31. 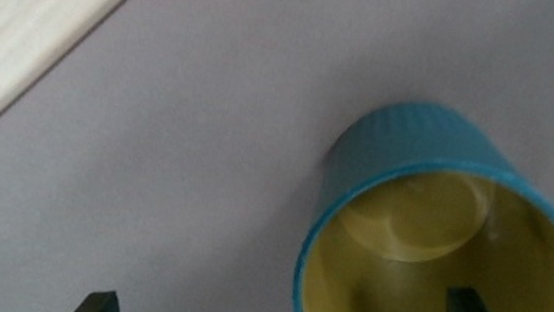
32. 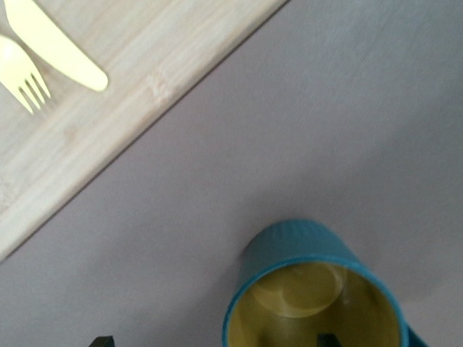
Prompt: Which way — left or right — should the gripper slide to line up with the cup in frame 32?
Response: right

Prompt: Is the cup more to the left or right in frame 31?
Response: right

